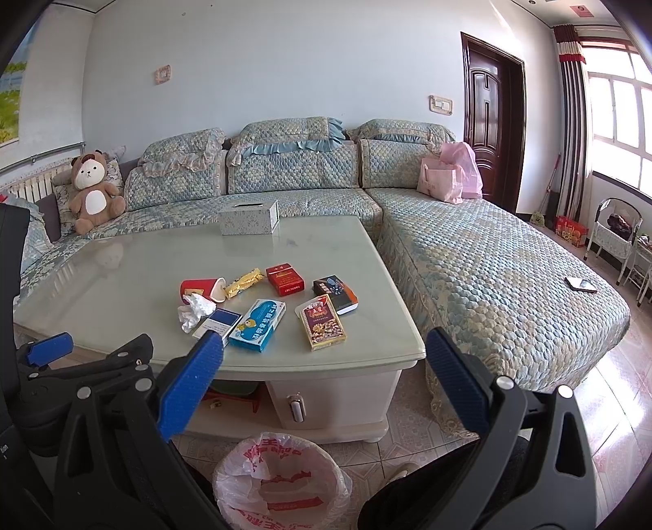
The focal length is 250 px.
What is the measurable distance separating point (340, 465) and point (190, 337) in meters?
0.548

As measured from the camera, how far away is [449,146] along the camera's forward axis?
1.416 m

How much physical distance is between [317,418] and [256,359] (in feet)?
0.942

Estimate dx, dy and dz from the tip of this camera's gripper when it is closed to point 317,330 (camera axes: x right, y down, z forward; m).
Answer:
(-0.016, 0.072, 0.257)

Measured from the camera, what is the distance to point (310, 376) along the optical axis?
1.192 ft

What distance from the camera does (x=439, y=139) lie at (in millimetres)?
1635

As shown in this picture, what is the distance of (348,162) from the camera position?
1.614 meters

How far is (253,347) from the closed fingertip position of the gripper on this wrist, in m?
0.290

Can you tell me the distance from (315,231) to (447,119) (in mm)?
1997

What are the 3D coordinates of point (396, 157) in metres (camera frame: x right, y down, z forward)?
(0.488, -0.729, 1.599)

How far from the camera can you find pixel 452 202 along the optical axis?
137.7 centimetres

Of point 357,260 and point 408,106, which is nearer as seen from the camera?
point 357,260

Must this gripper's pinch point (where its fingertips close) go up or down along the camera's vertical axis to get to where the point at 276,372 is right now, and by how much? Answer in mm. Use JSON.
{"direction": "down", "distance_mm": 134}

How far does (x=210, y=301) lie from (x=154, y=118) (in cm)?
222.5

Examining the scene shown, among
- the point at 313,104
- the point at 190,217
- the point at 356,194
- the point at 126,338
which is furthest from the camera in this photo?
the point at 313,104

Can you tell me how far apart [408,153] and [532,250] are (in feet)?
3.670

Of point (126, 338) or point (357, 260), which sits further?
point (357, 260)

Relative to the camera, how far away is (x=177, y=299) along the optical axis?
496mm

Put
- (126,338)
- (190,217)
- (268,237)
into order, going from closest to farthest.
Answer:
(126,338)
(268,237)
(190,217)

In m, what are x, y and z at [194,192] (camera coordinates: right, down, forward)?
(-0.936, -0.492, 1.558)

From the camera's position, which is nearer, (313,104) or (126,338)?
(126,338)

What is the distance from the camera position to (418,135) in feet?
5.371

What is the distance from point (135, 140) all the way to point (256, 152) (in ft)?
4.510

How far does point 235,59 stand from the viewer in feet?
4.844

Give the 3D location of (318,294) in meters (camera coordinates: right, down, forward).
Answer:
(-0.018, 0.066, 0.506)

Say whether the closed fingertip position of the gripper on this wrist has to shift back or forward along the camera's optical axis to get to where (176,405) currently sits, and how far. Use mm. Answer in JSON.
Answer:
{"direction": "back", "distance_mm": 63}

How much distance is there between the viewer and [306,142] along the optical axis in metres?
1.602
